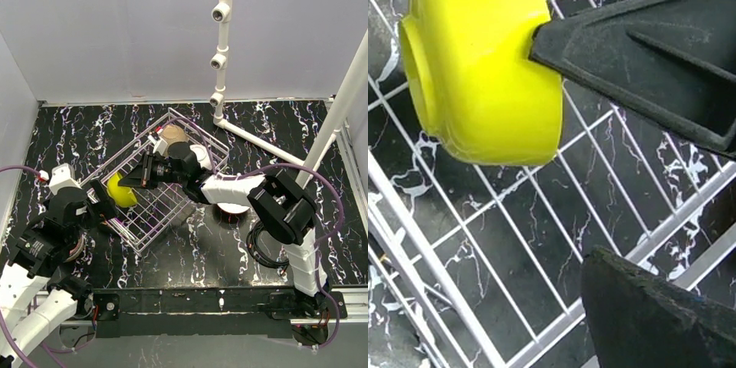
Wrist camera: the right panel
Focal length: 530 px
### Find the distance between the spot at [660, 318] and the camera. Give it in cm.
10.6 centimetres.

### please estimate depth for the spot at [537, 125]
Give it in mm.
224 millimetres.

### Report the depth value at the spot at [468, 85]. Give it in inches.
8.2 inches.

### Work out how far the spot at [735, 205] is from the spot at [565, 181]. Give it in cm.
16.2 centimetres.

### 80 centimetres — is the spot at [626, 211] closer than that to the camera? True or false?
True.

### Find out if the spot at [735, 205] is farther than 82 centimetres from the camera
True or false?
False.

